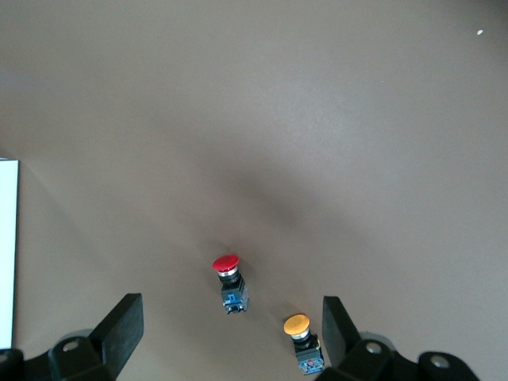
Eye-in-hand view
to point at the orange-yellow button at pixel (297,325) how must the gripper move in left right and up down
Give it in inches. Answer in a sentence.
To line the gripper up with the orange-yellow button at pixel (297,325), it should move 2.8 inches right and 6.4 inches down.
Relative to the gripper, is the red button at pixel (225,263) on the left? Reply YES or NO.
YES
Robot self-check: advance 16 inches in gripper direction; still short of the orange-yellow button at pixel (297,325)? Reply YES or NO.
NO
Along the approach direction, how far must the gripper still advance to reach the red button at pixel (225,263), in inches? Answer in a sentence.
Measured along the approach axis, the fingertips are short of the red button at pixel (225,263) by 10.2 inches.
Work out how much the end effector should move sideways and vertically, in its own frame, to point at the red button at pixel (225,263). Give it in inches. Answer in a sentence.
Aligning the claw with the red button at pixel (225,263) in the gripper frame takes 1.2 inches left and 2.8 inches down.
